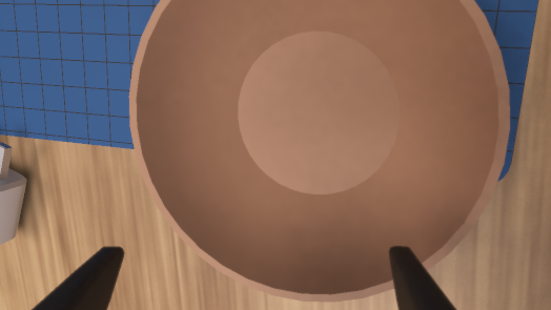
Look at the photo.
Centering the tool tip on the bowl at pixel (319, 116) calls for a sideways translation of 0.8 in to the right.
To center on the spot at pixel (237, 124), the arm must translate left.
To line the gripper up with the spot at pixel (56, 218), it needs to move 4.8 in to the left.
